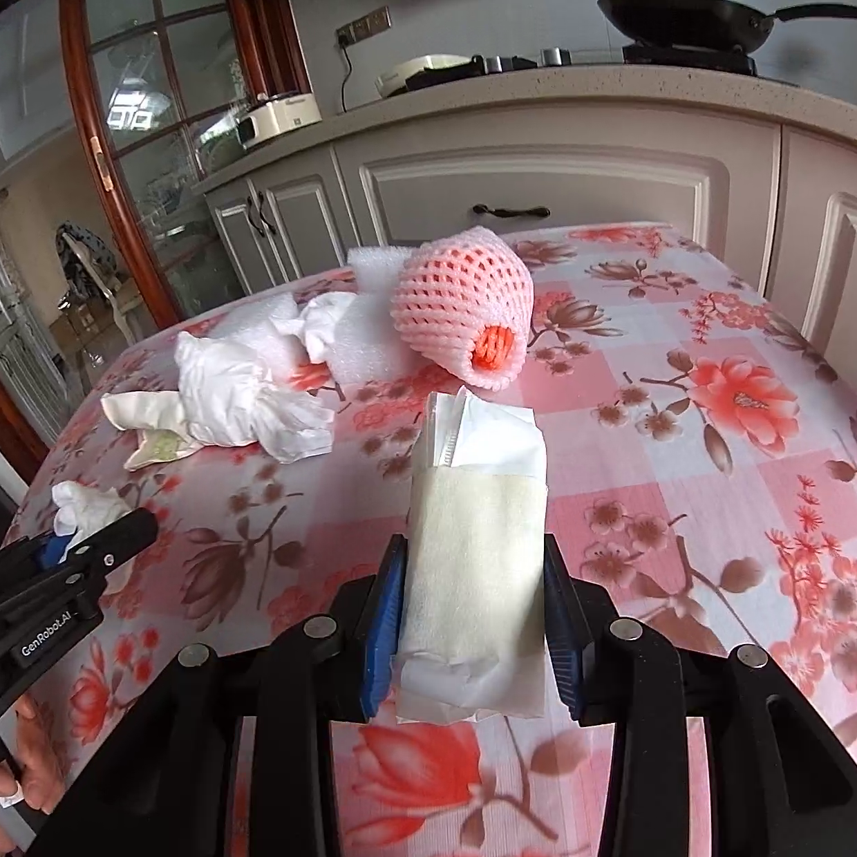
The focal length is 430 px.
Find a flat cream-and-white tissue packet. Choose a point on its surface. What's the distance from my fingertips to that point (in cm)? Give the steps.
Where the fingertips would meet: at (474, 561), depth ≈ 12.9 cm
Flat cream-and-white tissue packet: at (477, 540), depth ≈ 10.7 cm
Forward = object depth - fingertip depth = 10.7 - 12.9 = -2.2 cm
Right of the fingertips ≈ 0.1 cm
Down from the fingertips ≈ -1.2 cm
Distance = √(forward² + right² + down²) = √((-2.2)² + 0.1² + (-1.2)²) = 2.5 cm
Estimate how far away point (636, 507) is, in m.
0.178
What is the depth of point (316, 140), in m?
0.611
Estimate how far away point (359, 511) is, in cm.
20.3
